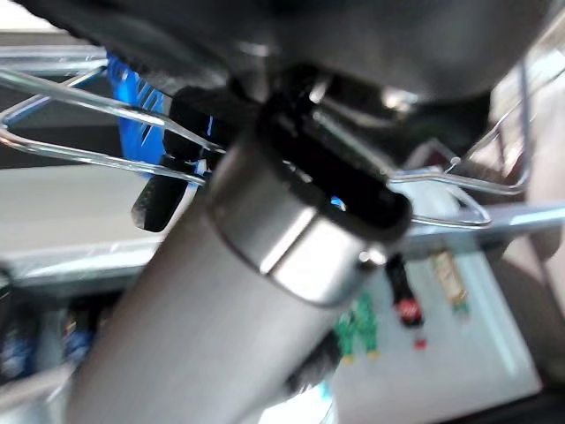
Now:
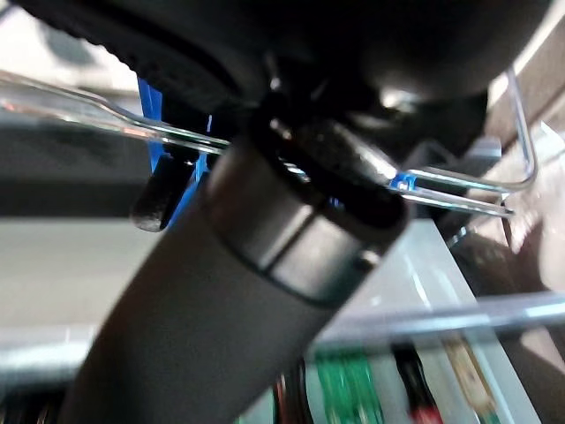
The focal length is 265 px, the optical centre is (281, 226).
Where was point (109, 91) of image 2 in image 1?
hidden
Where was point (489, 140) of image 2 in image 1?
hidden
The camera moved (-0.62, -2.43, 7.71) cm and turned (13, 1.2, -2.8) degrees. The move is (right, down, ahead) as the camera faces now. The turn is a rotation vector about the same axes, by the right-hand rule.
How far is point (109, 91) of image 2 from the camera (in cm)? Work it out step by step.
Same point in image 1: hidden, so can't triangulate
Estimated depth: about 57.8 cm
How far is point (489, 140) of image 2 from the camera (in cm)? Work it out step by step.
Same point in image 1: hidden, so can't triangulate
Estimated depth: about 73.1 cm
